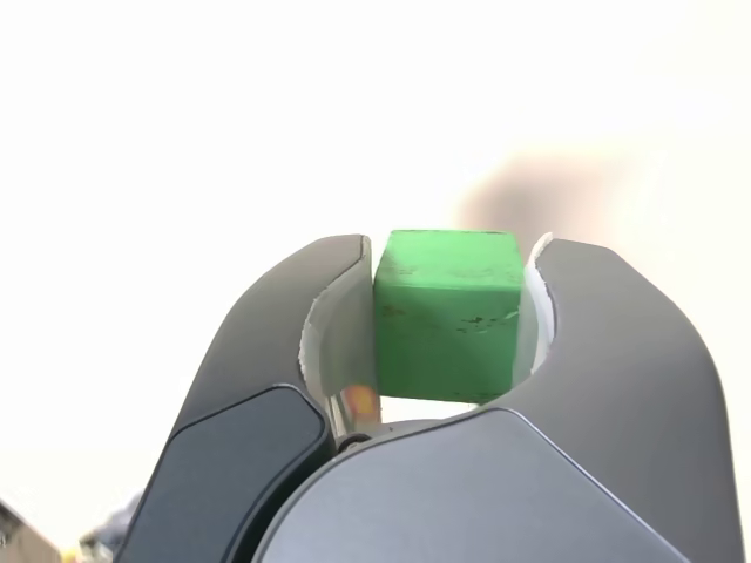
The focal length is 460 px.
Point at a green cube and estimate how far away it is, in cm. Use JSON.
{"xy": [446, 314], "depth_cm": 11.4}
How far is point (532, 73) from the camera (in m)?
0.232
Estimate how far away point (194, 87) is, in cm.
25.7
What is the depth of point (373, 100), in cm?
24.8
